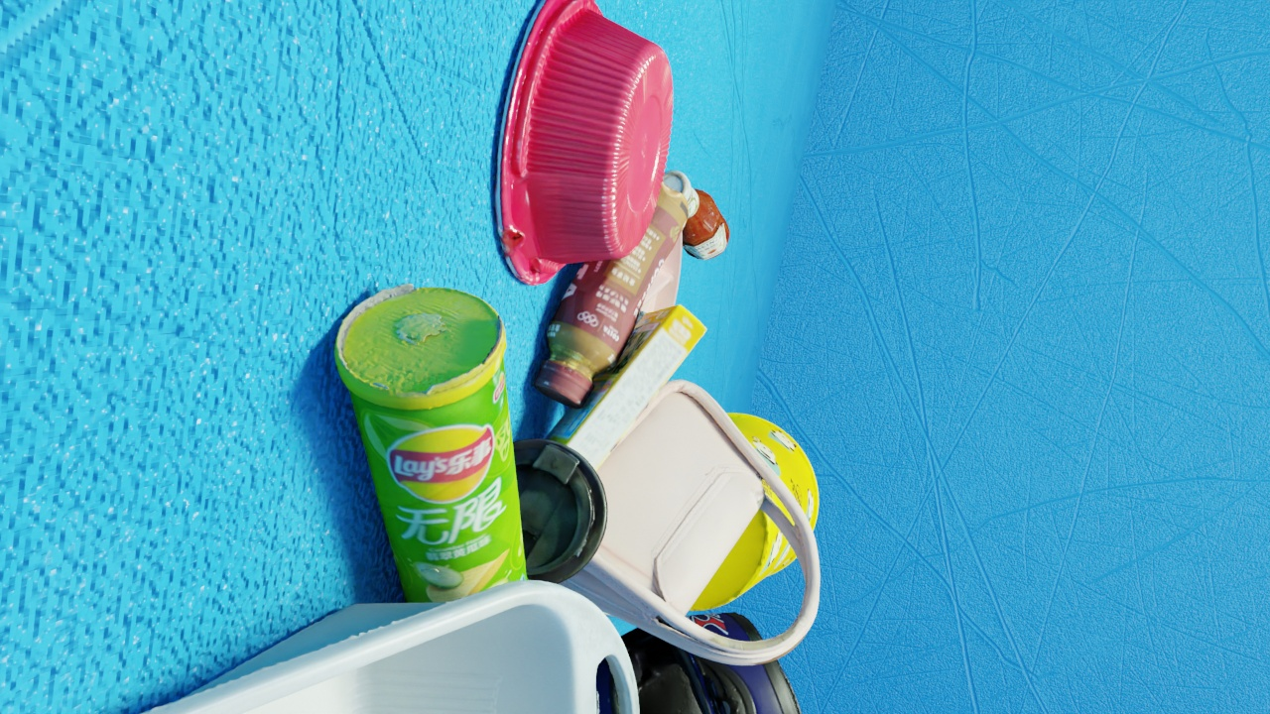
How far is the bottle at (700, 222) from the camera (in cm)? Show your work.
Endpoints: (681, 171), (708, 259)
Real span ≈ 9.6 cm
Span in the image = sqrt((708 - 681)^2 + (259 - 171)^2) = 92 px
Focal length ≈ 910 px
Distance = focal length * real span / span in the image = 910 * 9.6 / 92 = 95.0 cm
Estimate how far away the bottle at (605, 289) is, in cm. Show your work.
Endpoints: (678, 172), (559, 402)
Real span ≈ 19.0 cm
Span in the image = sqrt((678 - 559)^2 + (402 - 172)^2) = 259 px
Distance = focal length * real span / span in the image = 910 * 19.0 / 259 = 66.8 cm
